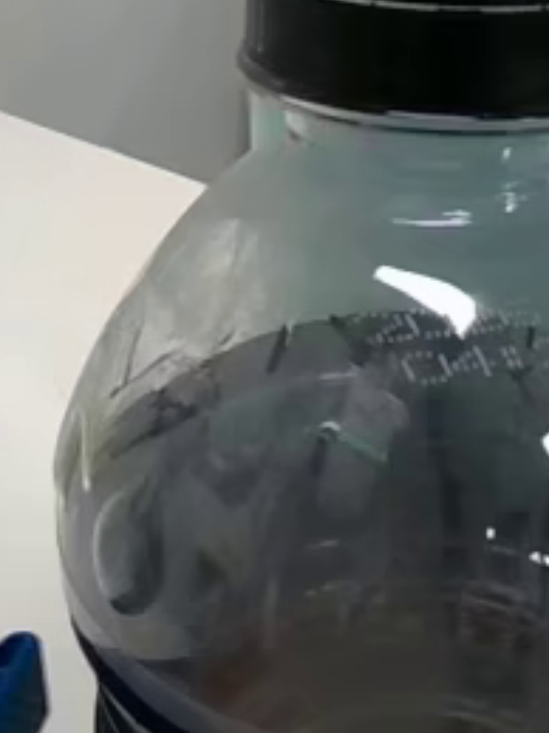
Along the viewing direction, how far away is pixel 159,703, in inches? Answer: about 3.6 inches
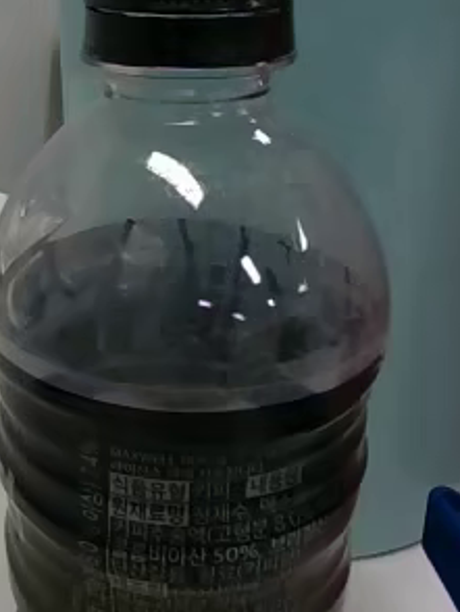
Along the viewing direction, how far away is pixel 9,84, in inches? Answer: about 65.4 inches
